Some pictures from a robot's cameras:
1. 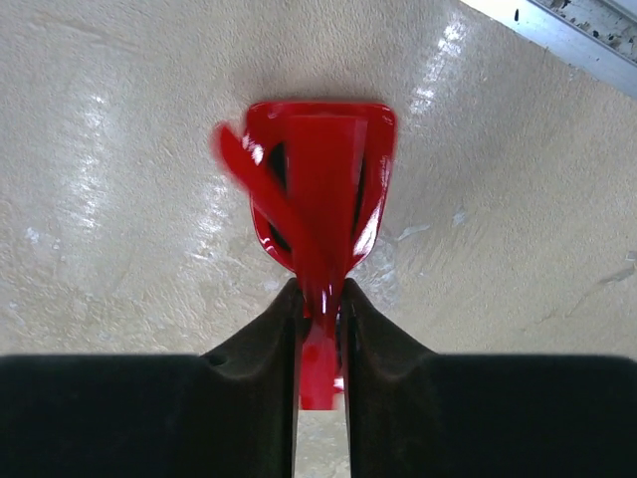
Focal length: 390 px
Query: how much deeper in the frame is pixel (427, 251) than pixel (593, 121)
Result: 3.1 cm
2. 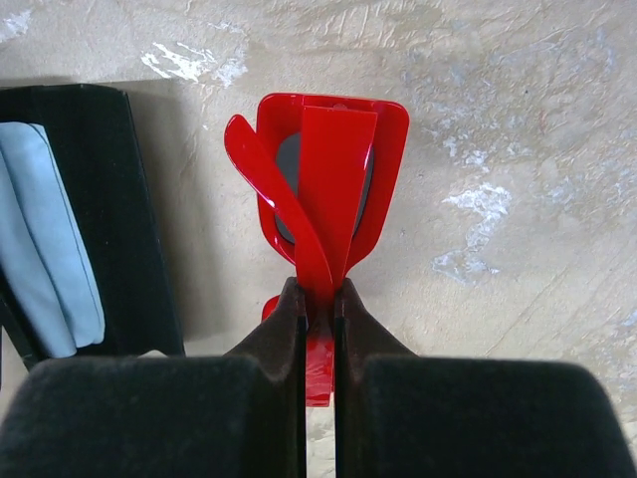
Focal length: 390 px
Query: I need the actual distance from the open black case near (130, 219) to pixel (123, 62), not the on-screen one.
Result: 7.0 cm
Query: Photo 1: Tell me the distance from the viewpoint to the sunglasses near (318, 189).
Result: 11.1 cm
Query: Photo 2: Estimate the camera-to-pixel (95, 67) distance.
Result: 17.1 cm
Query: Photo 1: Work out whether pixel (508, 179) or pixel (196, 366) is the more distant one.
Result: Pixel (508, 179)
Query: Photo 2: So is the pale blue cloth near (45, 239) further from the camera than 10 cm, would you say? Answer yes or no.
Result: Yes
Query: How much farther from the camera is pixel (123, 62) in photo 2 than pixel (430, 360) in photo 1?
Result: 13.6 cm
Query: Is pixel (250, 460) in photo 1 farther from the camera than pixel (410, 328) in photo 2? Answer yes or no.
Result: No
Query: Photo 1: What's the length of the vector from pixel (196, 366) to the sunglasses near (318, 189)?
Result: 8.1 cm
